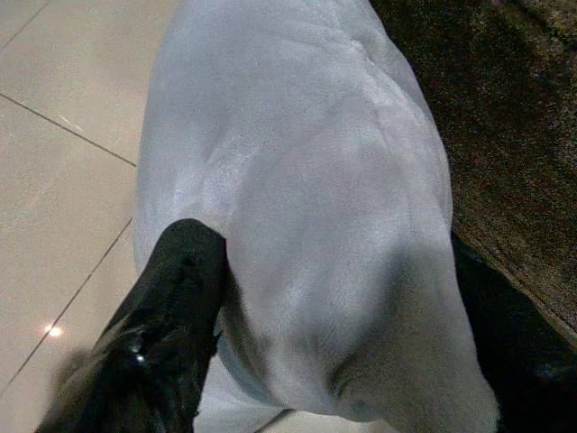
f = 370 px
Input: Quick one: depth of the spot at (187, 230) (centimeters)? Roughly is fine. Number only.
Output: 8
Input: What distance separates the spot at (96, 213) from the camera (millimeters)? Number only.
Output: 564
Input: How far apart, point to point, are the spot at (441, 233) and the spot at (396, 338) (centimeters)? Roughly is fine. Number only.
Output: 2
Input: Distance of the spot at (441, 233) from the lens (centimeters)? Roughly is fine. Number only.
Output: 6
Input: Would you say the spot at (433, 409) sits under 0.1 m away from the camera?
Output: yes
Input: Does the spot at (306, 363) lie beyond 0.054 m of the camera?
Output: yes
